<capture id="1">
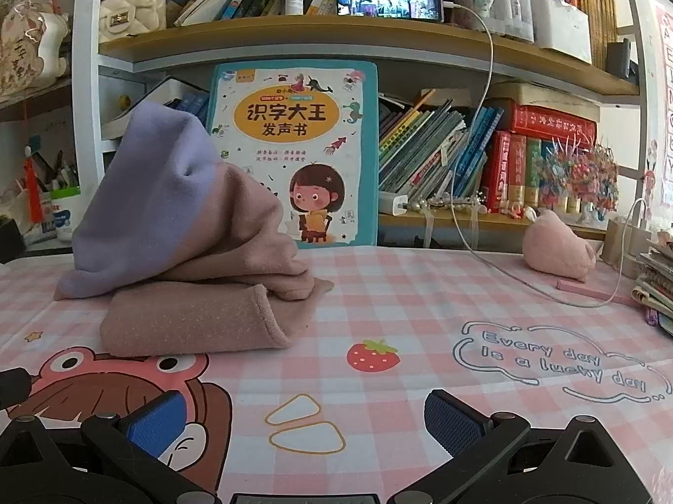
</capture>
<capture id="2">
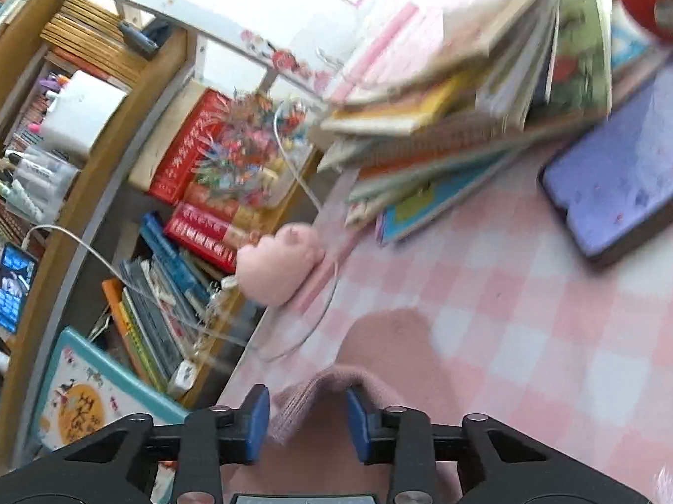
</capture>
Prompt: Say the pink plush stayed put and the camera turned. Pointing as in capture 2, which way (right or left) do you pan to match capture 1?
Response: left

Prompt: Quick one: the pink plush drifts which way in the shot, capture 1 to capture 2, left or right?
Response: left

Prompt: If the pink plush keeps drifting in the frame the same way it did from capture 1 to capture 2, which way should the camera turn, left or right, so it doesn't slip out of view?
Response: left

